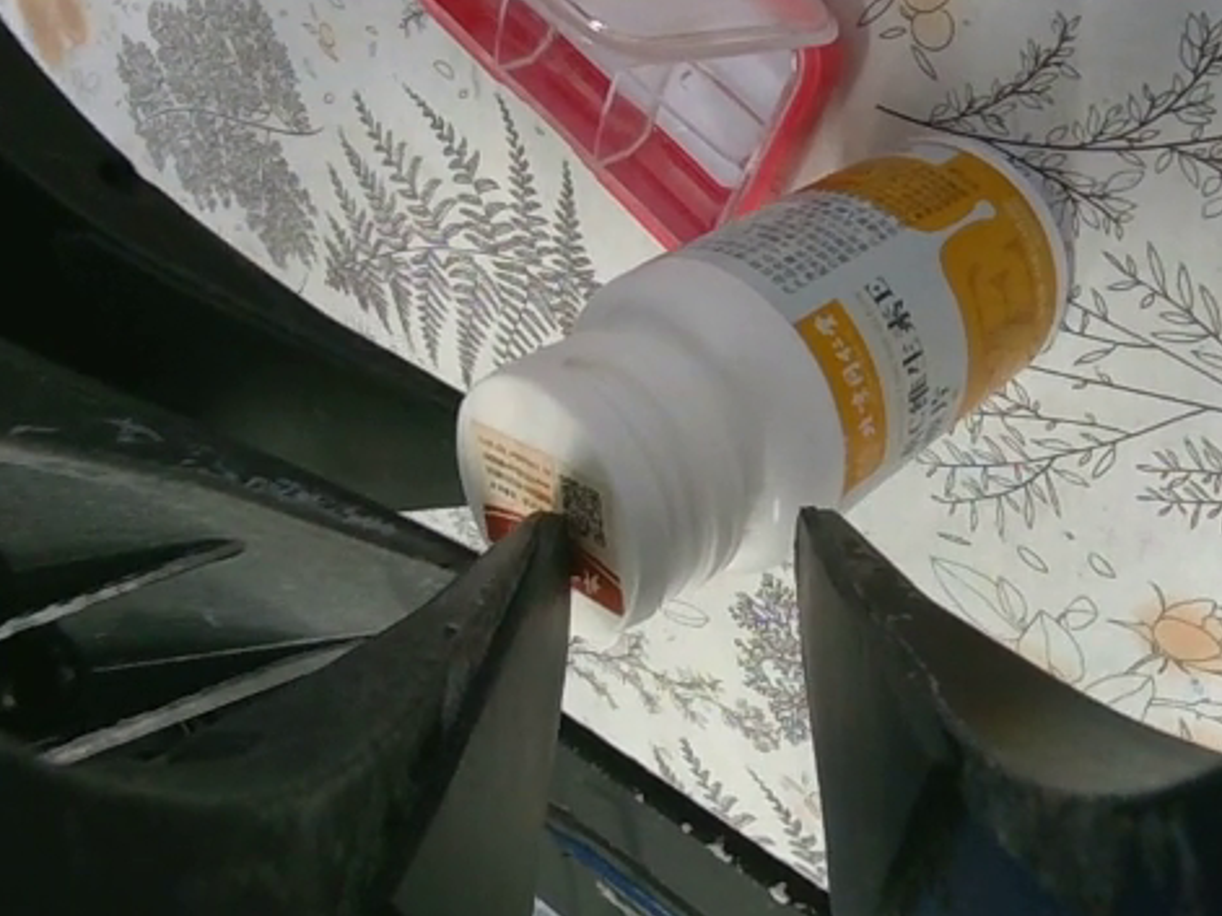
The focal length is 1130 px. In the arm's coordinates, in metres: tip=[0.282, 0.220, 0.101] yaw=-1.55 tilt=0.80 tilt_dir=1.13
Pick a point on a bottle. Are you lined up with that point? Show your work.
Bottle: pixel (779, 356)
Where the gripper would land if it went straight down: (681, 526)
Error right in the image ≈ -0.001 m
Error up in the image ≈ 0.017 m
Image right, in the arm's axes = (cos(yaw), sin(yaw)) = (cos(-1.55), sin(-1.55)) = (0.021, -1.000)
Image up, in the arm's axes = (-sin(yaw), cos(yaw)) = (1.000, 0.021)
Move = error right × image right + error up × image up = -0.001 × (0.021, -1.000) + 0.017 × (1.000, 0.021) = (0.017, 0.001) m
Target = tip + move = (0.282, 0.220) + (0.017, 0.001) = (0.299, 0.221) m
Length of the move = √(0.017² + 0.001²) = 0.017 m
Lined up (within 0.02 m)? 0.017 < 0.02, so yes
